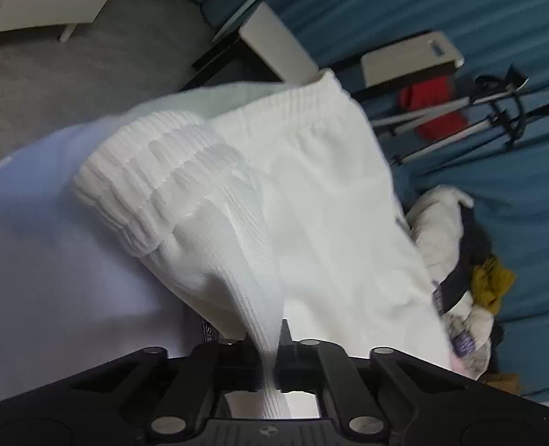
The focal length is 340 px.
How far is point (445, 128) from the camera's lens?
4.639 ft

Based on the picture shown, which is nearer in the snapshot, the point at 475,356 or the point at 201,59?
the point at 475,356

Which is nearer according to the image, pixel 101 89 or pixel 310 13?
pixel 101 89

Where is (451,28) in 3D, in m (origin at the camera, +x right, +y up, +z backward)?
(0.835, 0.937, -1.285)

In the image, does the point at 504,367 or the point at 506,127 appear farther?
the point at 504,367

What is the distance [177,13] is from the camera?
1.526 m

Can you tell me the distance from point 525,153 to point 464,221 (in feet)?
1.601

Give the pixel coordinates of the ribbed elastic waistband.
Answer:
[157, 188]

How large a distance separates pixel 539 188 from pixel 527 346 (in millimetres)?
923

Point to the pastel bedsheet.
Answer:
(16, 275)

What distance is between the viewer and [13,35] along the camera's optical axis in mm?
785

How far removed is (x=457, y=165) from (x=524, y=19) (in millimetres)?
860

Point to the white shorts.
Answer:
(301, 220)

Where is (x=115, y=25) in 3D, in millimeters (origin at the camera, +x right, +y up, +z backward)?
(-666, 851, -1173)

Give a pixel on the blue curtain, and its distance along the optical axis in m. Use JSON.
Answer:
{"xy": [536, 183], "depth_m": 1.313}

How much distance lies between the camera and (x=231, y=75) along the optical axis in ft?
5.293

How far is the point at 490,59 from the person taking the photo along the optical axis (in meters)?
1.248

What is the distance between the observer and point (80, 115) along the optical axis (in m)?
0.944

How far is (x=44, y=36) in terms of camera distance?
35.04 inches

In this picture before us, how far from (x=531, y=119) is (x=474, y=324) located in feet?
3.288

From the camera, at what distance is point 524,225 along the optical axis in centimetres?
140.5
